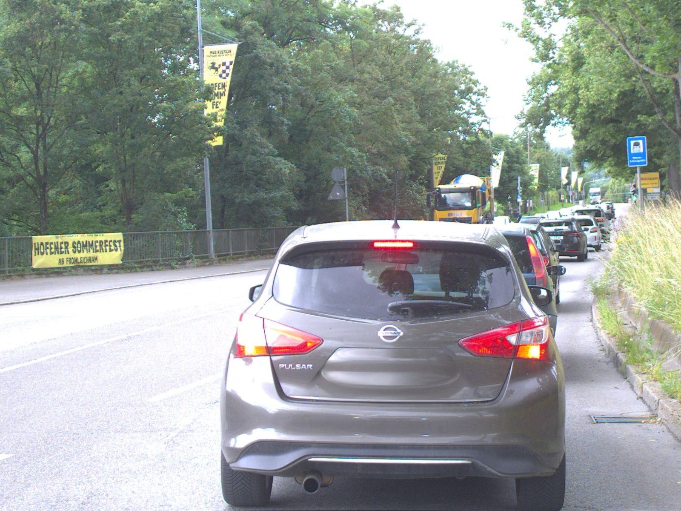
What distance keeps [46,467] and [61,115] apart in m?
36.9

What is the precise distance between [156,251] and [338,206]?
24.6m

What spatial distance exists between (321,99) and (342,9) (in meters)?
12.6

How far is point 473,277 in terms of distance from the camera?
7292 mm

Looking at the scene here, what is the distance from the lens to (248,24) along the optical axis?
186 feet

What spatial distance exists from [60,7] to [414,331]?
3974cm

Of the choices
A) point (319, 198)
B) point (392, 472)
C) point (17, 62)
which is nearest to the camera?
point (392, 472)

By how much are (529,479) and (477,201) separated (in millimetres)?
68253

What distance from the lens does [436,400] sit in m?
7.04

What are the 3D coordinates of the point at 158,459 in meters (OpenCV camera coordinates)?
(-1.17, 1.30, 9.37)

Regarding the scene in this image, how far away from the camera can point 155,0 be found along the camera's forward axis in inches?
1881

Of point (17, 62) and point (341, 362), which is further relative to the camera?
point (17, 62)

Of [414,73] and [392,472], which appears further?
[414,73]

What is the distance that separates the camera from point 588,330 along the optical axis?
65.8 feet

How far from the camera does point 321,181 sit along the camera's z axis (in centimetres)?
6895

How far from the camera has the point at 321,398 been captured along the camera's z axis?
7.07m

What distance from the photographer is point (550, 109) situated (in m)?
69.8

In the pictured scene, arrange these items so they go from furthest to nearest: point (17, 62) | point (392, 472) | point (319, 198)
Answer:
point (319, 198) > point (17, 62) > point (392, 472)

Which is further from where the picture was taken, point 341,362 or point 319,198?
point 319,198

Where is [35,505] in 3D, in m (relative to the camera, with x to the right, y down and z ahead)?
(-1.64, 1.34, 7.87)

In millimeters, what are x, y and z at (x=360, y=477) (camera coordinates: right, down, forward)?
(98, 1058, 7016)

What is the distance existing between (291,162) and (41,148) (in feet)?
30.8

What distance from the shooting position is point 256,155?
56.2 m
